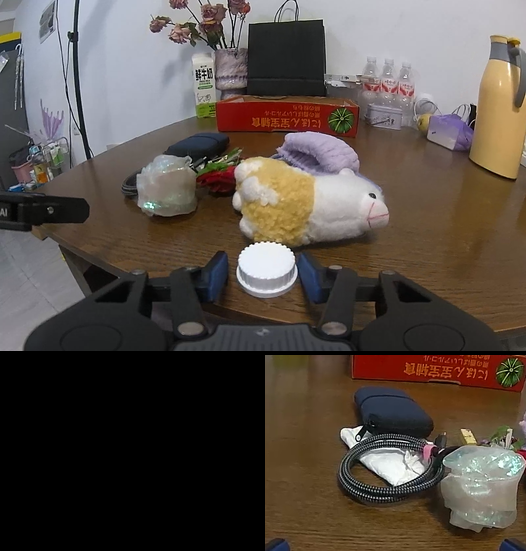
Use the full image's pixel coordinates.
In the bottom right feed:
Teleop here, how wide is the wrap at [480, 488] so I can set the jaws (centimeters)? Answer in JSON.
Answer:
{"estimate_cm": 5.5}
please estimate depth for the wrap at [480, 488]
Report lengths in centimeters. Answer in JSON.
Answer:
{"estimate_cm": 20.9}
